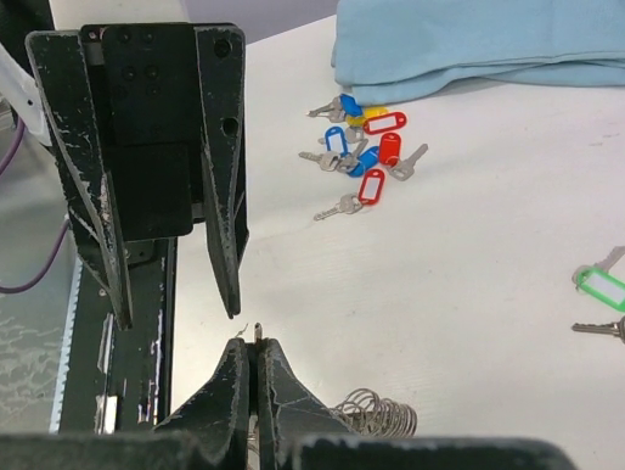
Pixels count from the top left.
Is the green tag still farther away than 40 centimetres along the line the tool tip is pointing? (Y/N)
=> N.
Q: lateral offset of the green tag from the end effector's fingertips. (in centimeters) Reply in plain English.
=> Estimate: 28.2 centimetres to the right.
